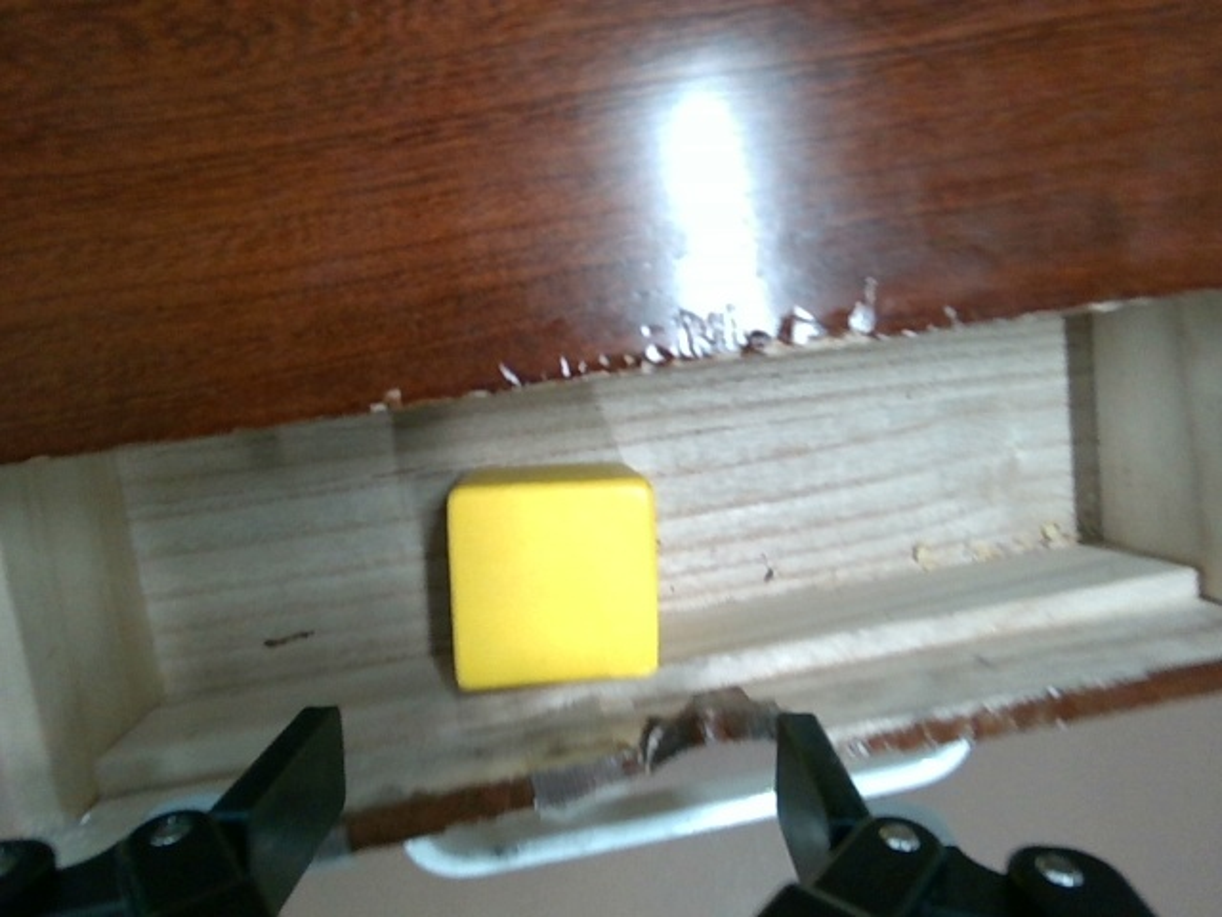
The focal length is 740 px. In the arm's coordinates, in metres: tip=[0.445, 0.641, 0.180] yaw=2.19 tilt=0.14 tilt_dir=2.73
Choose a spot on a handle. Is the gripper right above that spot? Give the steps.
Handle: pixel (707, 818)
Going straight down, the gripper lands at: (563, 706)
Offset right in the picture ~ 0.041 m
Offset up in the picture ~ -0.041 m
Picture right, in the arm's axes = (cos(yaw), sin(yaw)) = (cos(2.19), sin(2.19)) = (-0.580, 0.814)
Picture up, in the arm's axes = (-sin(yaw), cos(yaw)) = (-0.814, -0.580)
Move = offset right * picture right + offset up * picture up = 0.041 * (-0.580, 0.814) + (-0.041) * (-0.814, -0.580) = (0.010, 0.057) m
New position = tip + move = (0.445, 0.641) + (0.010, 0.057) = (0.455, 0.698) m
Distance to move = sqrt(0.010**2 + 0.057**2) = 0.058 m
Lined up (within 0.02 m)? 0.058 >= 0.02, so no
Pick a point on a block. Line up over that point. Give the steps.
Block: pixel (554, 577)
Going straight down, the gripper lands at: (563, 706)
Offset right in the picture ~ -0.001 m
Offset up in the picture ~ 0.031 m
Picture right, in the arm's axes = (cos(yaw), sin(yaw)) = (cos(2.19), sin(2.19)) = (-0.580, 0.814)
Picture up, in the arm's axes = (-sin(yaw), cos(yaw)) = (-0.814, -0.580)
Move = offset right * picture right + offset up * picture up = -0.001 * (-0.580, 0.814) + 0.031 * (-0.814, -0.580) = (-0.025, -0.019) m
New position = tip + move = (0.445, 0.641) + (-0.025, -0.019) = (0.420, 0.622) m
Distance to move = sqrt((-0.025)**2 + (-0.019)**2) = 0.031 m
Lined up already (within 0.02 m)? 0.031 >= 0.02, so no
